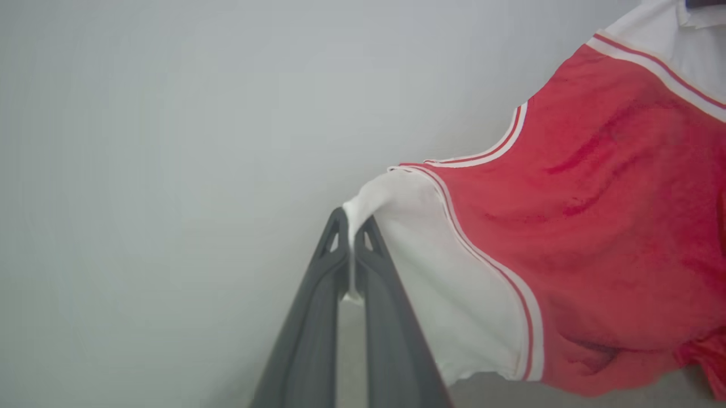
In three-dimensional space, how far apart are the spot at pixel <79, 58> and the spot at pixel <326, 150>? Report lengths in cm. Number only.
33.2
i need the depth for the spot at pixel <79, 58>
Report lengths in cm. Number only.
31.8
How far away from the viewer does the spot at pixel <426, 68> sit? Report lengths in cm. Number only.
47.9
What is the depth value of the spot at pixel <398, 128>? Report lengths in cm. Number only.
50.0
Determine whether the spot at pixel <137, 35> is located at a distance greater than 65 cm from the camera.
Nope.
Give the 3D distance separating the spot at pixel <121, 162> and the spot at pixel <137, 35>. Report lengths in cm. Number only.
16.8
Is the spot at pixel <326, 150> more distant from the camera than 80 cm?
Nope.
